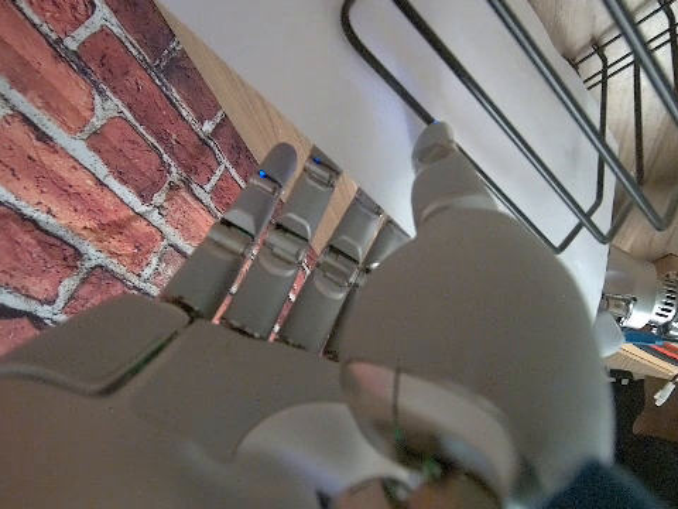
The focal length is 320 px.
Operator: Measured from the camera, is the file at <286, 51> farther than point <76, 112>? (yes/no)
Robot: no
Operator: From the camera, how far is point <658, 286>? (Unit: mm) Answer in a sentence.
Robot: Point <658, 286> sits 281 mm from the camera.
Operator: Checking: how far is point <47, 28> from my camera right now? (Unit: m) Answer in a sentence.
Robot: From where the picture was taken, point <47, 28> is about 0.304 m away.
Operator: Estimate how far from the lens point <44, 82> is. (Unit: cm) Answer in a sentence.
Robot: Point <44, 82> appears at a camera distance of 30.4 cm.
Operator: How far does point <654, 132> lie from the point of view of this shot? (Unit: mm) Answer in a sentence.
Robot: Point <654, 132> appears at a camera distance of 292 mm.
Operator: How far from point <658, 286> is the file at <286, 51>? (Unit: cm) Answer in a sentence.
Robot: The segment joining the file at <286, 51> and point <658, 286> has a length of 35.4 cm.
